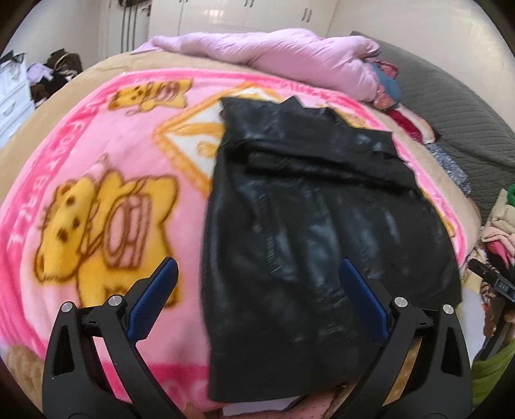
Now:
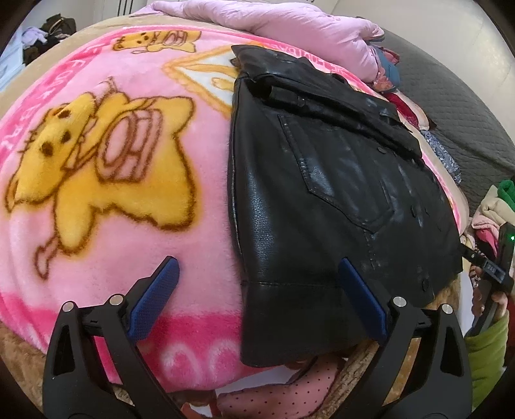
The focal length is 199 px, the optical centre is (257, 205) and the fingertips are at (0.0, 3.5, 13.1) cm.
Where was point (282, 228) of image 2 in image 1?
[240, 311]
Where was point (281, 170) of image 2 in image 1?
[247, 254]
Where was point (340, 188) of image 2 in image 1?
[307, 260]
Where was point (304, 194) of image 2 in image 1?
[266, 277]
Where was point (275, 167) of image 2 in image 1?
[241, 253]
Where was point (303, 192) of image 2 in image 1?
[265, 275]
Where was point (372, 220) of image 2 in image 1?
[336, 290]
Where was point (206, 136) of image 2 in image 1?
[187, 223]
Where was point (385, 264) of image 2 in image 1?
[345, 328]
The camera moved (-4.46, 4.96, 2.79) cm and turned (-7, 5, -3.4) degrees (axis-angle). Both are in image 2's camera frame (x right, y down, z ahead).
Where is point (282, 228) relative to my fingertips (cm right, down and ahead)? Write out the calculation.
Same point in image 1: (240, 311)
Lens distortion: large, but it mostly cancels out here
Corrected for the turn = (240, 311) rotated by (7, -5, 3.4) degrees = (218, 281)
Parallax in x = 218 - 282 = -64 px
Pixels from centre = 218 - 257 = -39 px
Depth = (focal length · move right - pixels from centre · move ahead) / parallax = (199 · (-4.46) - (-39) · 2.79) / (-64) = (-887.54 - (-108.81)) / (-64) = -778.73 / (-64) = 12.2 cm
Right of the camera = (x - centre x) · depth / focal length = (282 - 257) · 12.2 / 199 = 1.5 cm
Down from the camera = (y - centre y) · depth / focal length = (228 - 205) · 12.2 / 199 = 1.4 cm
Offset = (right, down, depth) - fingertips = (1.5, 1.4, 12.2) - (0.0, 3.5, 13.1) = (1.5, -2.1, -0.9) cm
Would closing now pinch that exact spot? no
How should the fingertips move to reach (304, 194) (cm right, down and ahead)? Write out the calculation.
Same point in image 1: (266, 277)
Lens distortion: small
Corrected for the turn = (266, 277) rotated by (7, -5, 3.4) degrees = (245, 250)
Parallax in x = 245 - 304 = -59 px
Pixels from centre = 245 - 257 = -12 px
Depth = (focal length · move right - pixels from centre · move ahead) / parallax = (199 · (-4.46) - (-12) · 2.79) / (-59) = (-887.54 - (-33.48)) / (-59) = -854.06 / (-59) = 14.5 cm
Right of the camera = (x - centre x) · depth / focal length = (304 - 257) · 14.5 / 199 = 3.4 cm
Down from the camera = (y - centre y) · depth / focal length = (194 - 205) · 14.5 / 199 = -0.8 cm
Offset = (right, down, depth) - fingertips = (3.4, -0.8, 14.5) - (0.0, 3.5, 13.1) = (3.4, -4.3, 1.4) cm
Would closing now pinch that exact spot? no
